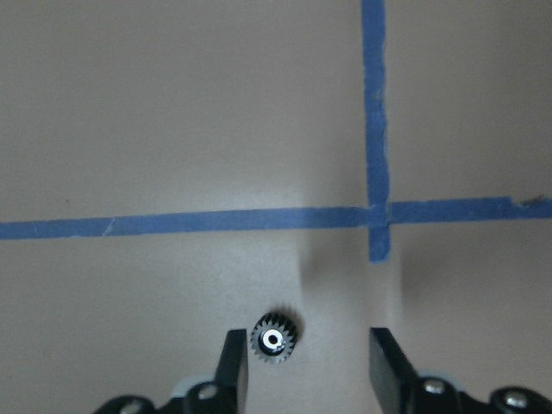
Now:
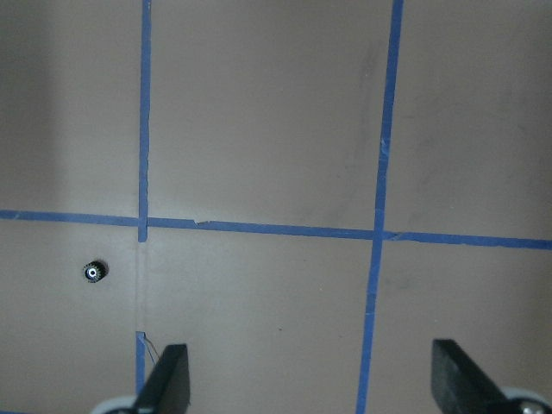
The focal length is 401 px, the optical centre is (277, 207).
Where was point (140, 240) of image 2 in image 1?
[373, 256]
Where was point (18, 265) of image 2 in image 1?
[119, 330]
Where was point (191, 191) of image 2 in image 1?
[501, 124]
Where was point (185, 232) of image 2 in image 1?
[489, 229]
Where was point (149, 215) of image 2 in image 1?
[394, 198]
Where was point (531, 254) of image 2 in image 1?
out of view
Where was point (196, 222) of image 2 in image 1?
[515, 201]
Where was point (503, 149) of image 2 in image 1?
out of view
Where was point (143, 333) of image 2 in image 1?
out of view
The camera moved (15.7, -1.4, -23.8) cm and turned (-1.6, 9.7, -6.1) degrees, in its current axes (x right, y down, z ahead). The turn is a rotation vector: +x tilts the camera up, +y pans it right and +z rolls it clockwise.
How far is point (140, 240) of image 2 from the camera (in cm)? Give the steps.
Same point in image 1: (373, 256)
Lens distortion: small
Corrected for the turn = (373, 256) rotated by (1.6, -9.7, 6.1) degrees = (298, 250)
Parallax in x = 298 - 140 = 158 px
Pixels from centre = 298 - 277 = 21 px
Depth = (focal length * move right - pixels from centre * move ahead) / parallax = (401 * 15.7 - 21 * (-23.8)) / 158 = (6295.7 - (-499.8)) / 158 = 6795.5 / 158 = 43.0 cm
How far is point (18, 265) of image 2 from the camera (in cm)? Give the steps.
Same point in image 1: (119, 330)
Lens distortion: small
Corrected for the turn = (119, 330) rotated by (1.6, -9.7, 6.1) degrees = (23, 306)
Parallax in y = 306 - 265 = 41 px
Pixels from centre = 306 - 207 = 99 px
Depth = (focal length * move down - pixels from centre * move ahead) / parallax = (401 * (-1.4) - 99 * (-23.8)) / 41 = (-561.4 - (-2356.2)) / 41 = 1794.8 / 41 = 43.8 cm
